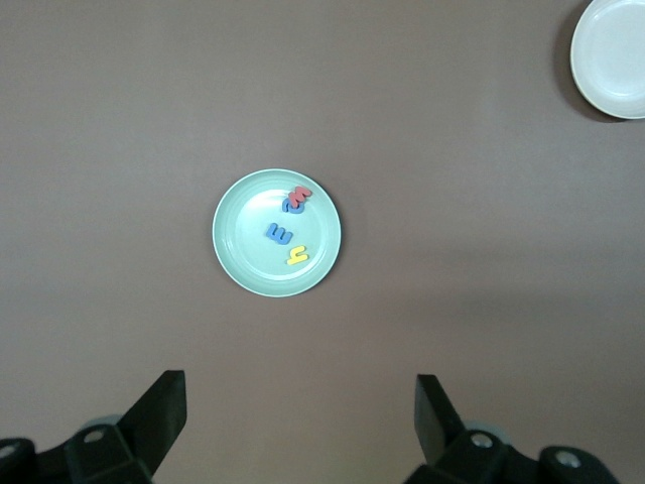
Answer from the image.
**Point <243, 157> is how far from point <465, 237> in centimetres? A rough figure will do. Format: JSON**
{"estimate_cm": 38}

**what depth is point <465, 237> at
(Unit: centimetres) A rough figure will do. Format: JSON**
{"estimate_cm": 63}

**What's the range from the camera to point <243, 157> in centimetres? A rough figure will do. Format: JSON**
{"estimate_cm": 62}

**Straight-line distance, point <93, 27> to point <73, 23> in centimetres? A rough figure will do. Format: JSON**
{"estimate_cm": 3}

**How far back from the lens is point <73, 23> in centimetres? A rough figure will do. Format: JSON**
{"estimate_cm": 60}

